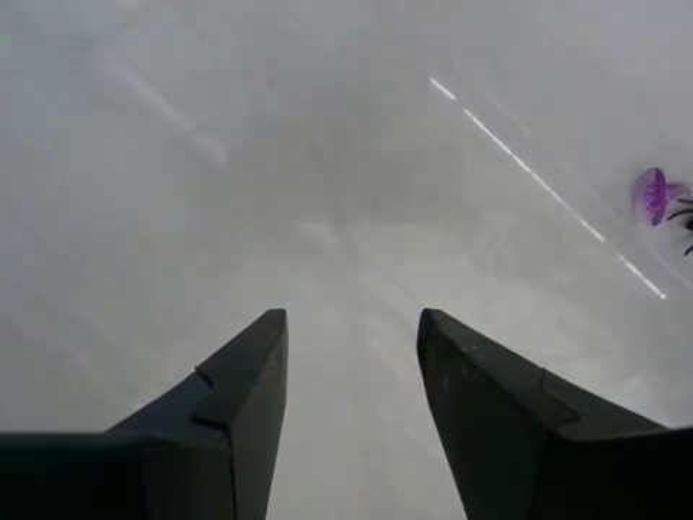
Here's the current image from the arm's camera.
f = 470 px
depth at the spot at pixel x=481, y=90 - 19.1 centimeters
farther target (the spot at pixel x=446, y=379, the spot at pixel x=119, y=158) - the spot at pixel x=119, y=158
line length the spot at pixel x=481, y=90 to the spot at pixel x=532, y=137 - 2.9 centimeters
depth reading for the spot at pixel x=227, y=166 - 19.7 centimeters
